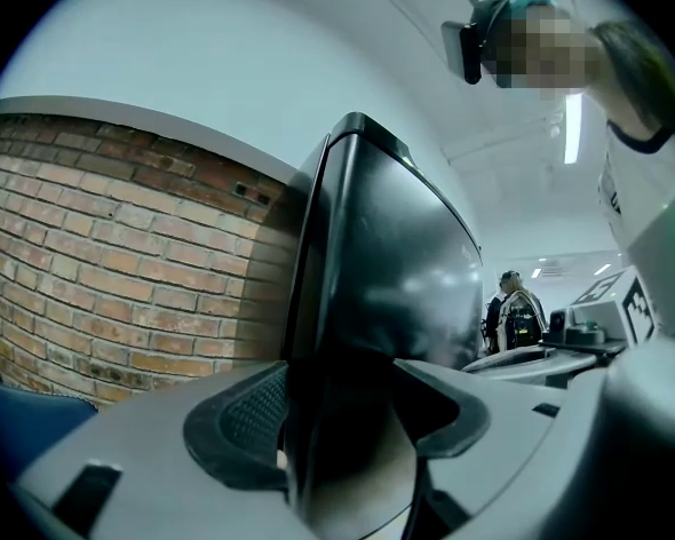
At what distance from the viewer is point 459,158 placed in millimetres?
1553

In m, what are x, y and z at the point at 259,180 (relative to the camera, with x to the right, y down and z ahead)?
(-0.261, -0.302, 0.516)

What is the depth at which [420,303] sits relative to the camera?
0.110m

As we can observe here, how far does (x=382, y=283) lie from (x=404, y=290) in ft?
0.060

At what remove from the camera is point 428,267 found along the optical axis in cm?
11.6

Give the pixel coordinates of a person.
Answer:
[518,314]

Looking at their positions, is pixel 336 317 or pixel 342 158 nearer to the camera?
pixel 336 317

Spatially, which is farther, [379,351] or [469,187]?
[469,187]

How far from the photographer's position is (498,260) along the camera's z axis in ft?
7.198

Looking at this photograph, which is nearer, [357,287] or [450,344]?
[357,287]

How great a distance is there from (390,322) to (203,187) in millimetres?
597

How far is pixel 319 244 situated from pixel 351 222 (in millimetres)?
22

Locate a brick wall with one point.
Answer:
[121, 267]

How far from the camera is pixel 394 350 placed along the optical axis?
97mm

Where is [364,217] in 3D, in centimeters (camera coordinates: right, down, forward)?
(1.6, -3.2, 10.2)

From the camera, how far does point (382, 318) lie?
0.311ft

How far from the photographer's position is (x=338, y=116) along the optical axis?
22.23 inches

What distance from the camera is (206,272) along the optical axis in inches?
16.21

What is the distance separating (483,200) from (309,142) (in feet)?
10.171
